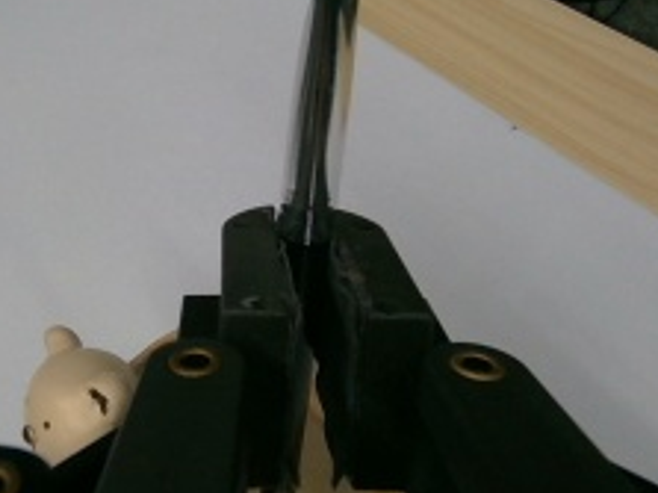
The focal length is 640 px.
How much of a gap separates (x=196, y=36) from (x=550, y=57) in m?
0.180

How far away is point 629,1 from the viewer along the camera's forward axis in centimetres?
134.5

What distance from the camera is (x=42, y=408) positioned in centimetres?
12.7

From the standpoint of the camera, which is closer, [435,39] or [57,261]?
[57,261]

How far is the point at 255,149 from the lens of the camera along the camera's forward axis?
0.921 feet

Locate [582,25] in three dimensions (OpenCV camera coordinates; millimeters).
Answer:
(129, -115, 348)

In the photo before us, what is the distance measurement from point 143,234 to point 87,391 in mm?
152

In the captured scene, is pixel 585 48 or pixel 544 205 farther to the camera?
pixel 585 48

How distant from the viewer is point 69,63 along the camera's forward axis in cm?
31.4

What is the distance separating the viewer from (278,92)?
29.6 cm

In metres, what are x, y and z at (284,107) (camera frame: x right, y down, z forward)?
(-0.021, -0.064, 0.292)

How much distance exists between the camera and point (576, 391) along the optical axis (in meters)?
0.231

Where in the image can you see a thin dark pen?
(323, 81)

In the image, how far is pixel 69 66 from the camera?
12.29 inches

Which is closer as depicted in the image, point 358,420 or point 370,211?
point 358,420

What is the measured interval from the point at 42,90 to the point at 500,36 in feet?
0.784

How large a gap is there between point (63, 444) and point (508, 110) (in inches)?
10.60

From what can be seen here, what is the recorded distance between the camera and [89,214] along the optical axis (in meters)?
0.267
